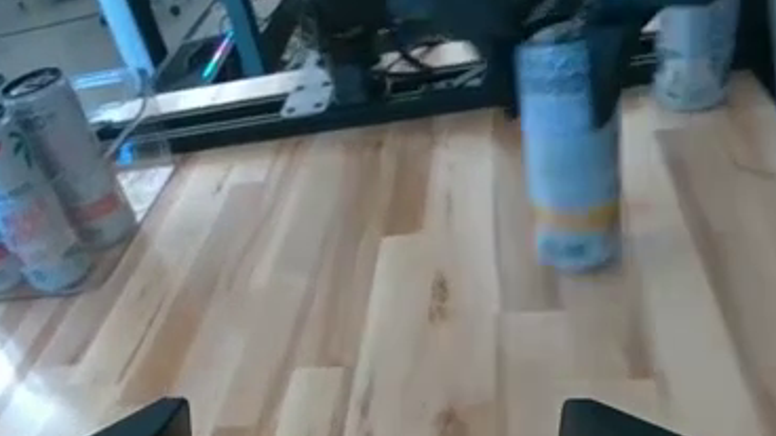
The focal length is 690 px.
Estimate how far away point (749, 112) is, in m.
0.559
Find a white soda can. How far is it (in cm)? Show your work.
Pixel: (568, 146)
Endpoints: (523, 151), (615, 142)
Size in the image = √((615 - 523)² + (151 - 142)²) = 92 px
True size ≈ 5.2 cm
Depth = focal length · true size / size in the image = 690 · 5.2 / 92 = 39.0 cm
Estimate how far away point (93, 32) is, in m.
3.955
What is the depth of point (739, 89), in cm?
59.0
